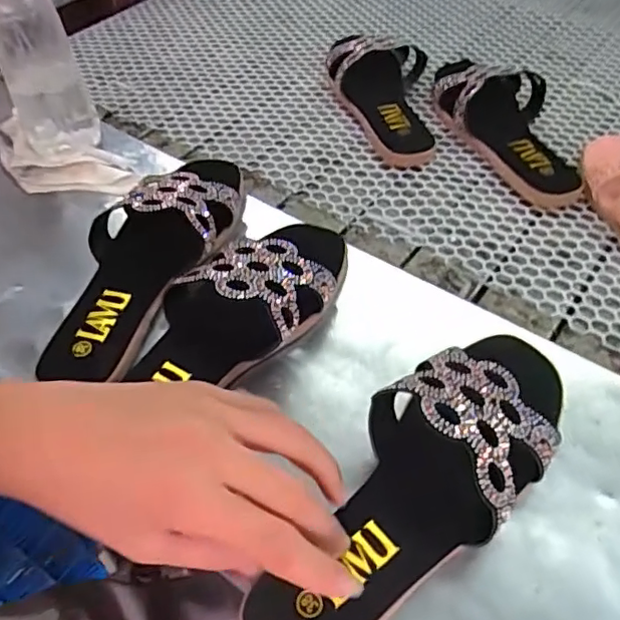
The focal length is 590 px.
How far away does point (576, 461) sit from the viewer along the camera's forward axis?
1.132 ft

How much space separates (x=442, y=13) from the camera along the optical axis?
77.5 centimetres

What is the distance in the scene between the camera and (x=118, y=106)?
2.256 feet

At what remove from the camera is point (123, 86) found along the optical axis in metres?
0.726

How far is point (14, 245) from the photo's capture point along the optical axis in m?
0.491

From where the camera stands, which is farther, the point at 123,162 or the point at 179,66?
the point at 179,66

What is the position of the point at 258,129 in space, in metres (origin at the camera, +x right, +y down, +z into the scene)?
(-0.056, -0.194, 0.634)

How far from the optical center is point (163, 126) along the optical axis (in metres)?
0.655

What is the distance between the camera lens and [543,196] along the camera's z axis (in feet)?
1.739

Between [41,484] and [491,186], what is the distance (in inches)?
17.76

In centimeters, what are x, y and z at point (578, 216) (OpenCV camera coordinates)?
(23.8, -8.3, 52.1)

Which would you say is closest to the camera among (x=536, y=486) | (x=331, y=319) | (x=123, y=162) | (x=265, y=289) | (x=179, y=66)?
(x=536, y=486)

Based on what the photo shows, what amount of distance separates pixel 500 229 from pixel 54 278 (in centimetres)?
37.3

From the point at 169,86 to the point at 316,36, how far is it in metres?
0.204

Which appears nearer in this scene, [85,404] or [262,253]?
[85,404]

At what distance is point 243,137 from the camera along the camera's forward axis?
62.7cm

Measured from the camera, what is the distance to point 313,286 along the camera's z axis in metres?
0.393

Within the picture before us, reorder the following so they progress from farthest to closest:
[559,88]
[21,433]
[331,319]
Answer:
[559,88] → [331,319] → [21,433]

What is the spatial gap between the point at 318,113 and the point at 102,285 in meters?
0.326

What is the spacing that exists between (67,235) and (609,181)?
46.4cm

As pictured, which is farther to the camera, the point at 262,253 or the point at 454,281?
the point at 454,281

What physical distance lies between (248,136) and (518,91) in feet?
0.964

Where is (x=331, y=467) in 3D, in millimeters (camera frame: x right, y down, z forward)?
(11, 82, 307)
